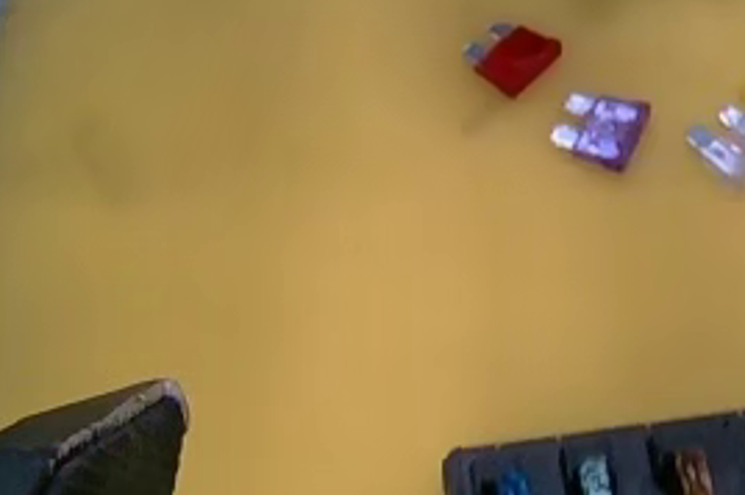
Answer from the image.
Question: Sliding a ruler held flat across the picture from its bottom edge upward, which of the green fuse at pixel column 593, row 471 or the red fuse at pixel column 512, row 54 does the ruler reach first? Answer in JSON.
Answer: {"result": "the green fuse"}

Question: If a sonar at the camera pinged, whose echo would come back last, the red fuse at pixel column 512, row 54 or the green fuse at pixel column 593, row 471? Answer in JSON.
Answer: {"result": "the red fuse"}

